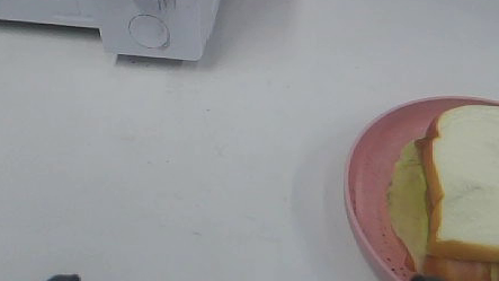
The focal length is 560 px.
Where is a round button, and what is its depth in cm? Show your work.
Pixel: (148, 29)
Edges: (130, 31), (168, 31)
Apparent size = 168 - 130 = 38 px
True size ≈ 3.5 cm
Depth = focal length × true size / apparent size = 560 × 3.5 / 38 = 51.6 cm
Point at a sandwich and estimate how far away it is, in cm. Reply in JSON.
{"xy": [490, 213], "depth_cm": 37.5}
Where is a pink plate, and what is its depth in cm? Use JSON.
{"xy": [375, 151], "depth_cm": 45.2}
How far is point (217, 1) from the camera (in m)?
0.578
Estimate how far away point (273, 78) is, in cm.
53.7
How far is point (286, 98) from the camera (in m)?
0.519
